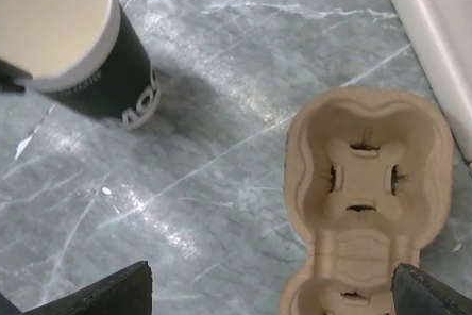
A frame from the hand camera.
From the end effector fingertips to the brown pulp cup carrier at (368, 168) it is 18 cm.
